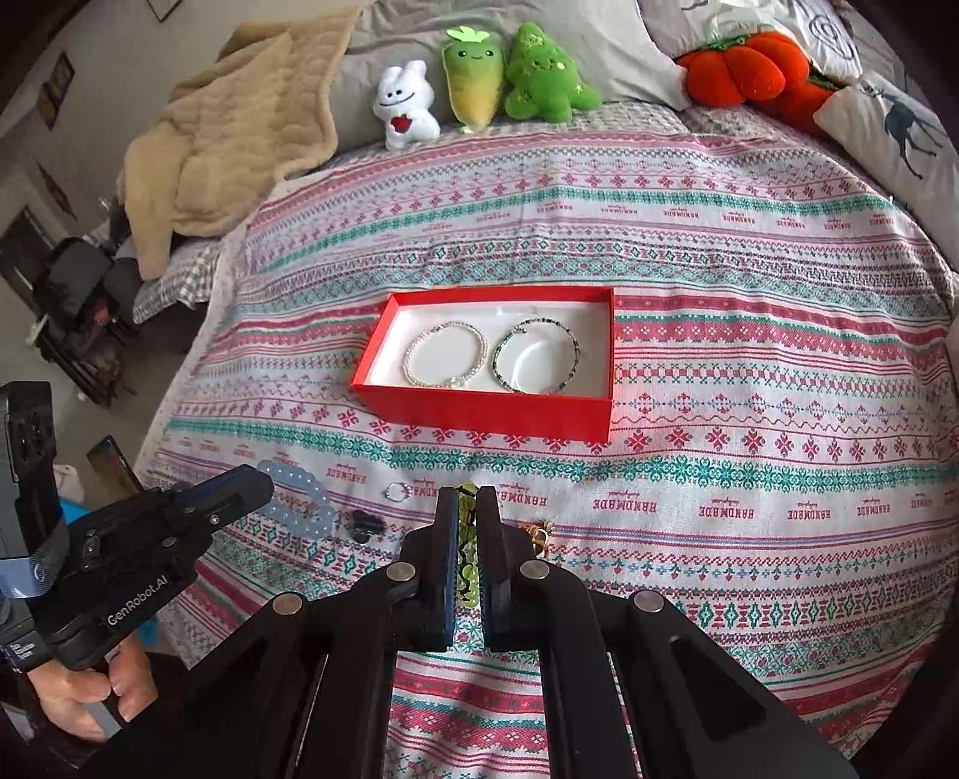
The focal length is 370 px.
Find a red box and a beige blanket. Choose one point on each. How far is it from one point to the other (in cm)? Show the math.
Red box: at (570, 417), depth: about 22.2 cm
Beige blanket: at (251, 123), depth: about 62.0 cm
Offset in the image plane: about 97.5 cm
Depth offset = 62.0 - 22.2 = 39.8 cm
Total distance = sqrt(offset in the image plane^2 + depth offset^2) = sqrt(97.5^2 + 39.8^2) = 105.3 cm
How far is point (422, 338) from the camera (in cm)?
29.1
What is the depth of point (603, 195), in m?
0.348
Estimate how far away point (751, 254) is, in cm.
26.9
